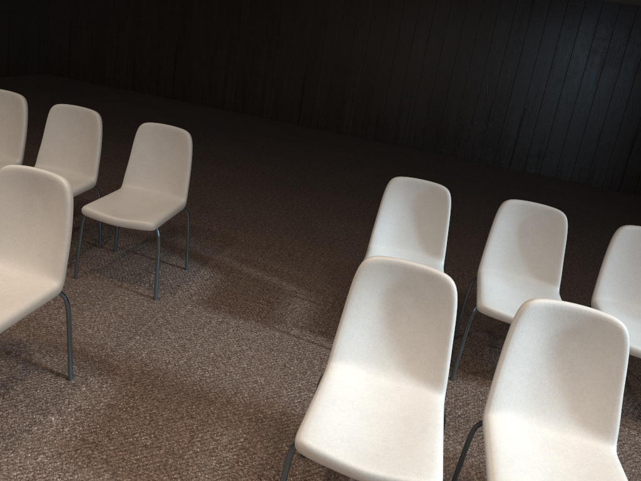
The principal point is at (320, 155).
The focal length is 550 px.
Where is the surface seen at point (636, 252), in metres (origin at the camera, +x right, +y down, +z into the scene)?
(1.69, 0.52, 2.94)

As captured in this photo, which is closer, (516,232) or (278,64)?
(516,232)

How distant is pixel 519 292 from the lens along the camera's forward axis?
2936 mm

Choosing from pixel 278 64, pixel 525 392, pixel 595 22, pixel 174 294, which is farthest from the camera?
pixel 278 64

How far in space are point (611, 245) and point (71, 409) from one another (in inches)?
107

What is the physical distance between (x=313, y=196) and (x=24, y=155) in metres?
2.74

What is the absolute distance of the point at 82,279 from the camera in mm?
3218

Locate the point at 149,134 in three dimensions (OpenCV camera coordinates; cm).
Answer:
(-107, -13, 342)

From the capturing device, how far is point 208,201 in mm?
4745

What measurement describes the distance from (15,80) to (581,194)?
27.3ft

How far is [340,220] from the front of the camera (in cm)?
483

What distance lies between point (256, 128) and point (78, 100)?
253 cm

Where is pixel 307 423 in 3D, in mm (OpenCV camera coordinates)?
(-40, 837, 1719)

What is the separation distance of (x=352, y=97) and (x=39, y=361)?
6.29 meters

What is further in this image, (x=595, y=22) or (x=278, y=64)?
(x=278, y=64)

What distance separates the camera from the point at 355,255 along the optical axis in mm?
4158

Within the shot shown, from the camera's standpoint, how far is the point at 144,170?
3.45m

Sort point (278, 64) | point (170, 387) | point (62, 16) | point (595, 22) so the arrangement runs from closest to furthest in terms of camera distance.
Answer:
1. point (170, 387)
2. point (595, 22)
3. point (278, 64)
4. point (62, 16)

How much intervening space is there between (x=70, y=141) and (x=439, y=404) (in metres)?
2.78

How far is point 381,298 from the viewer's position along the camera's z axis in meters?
2.03

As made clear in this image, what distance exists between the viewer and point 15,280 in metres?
2.26

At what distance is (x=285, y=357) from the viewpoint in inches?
110
